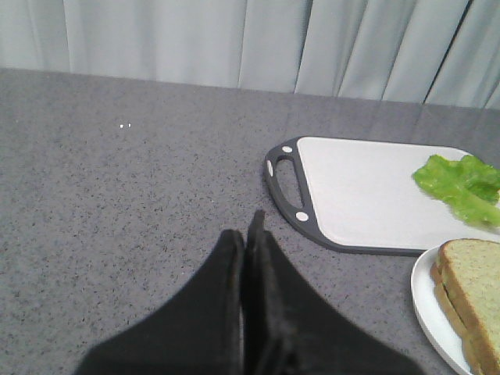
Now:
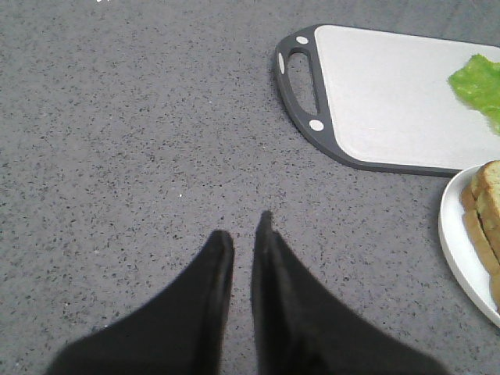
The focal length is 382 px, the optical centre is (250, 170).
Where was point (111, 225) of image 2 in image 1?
[130, 305]
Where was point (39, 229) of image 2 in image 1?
[71, 310]
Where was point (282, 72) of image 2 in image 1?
[271, 175]
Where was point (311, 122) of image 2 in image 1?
[297, 214]
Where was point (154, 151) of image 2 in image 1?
[166, 243]
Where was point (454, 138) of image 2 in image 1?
[421, 224]
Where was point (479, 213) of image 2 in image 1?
[444, 285]
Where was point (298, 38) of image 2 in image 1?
[283, 148]
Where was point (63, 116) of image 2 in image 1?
[92, 217]
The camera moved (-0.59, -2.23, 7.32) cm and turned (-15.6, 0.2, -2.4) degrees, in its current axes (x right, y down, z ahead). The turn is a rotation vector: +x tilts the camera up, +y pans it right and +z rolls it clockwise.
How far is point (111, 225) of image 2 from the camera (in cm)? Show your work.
In image 1: (130, 305)
Lens distortion: small
Corrected for the turn = (130, 305) rotated by (15.6, -0.2, 2.4) degrees = (132, 191)
Shift in y = 191 − 225 = -34 px
Pixels from centre = 191 − 170 = 21 px
Depth = (focal length × move down − pixels from centre × move ahead) / shift = (382 × (-2.23) − 21 × 7.32) / (-34) = (-851.86 − 153.72) / (-34) = -1005.58 / (-34) = 29.6 cm
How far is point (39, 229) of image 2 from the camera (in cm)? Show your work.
In image 1: (71, 310)
Lens distortion: small
Corrected for the turn = (71, 310) rotated by (15.6, -0.2, 2.4) degrees = (76, 193)
Shift in x = 76 − 39 = 37 px
Pixels from centre = 76 − 250 = -174 px
Depth = (focal length × move right − pixels from centre × move ahead) / shift = (382 × (-0.59) − (-174) × 7.32) / 37 = (-225.38 − (-1273.68)) / 37 = 1048.3 / 37 = 28.3 cm
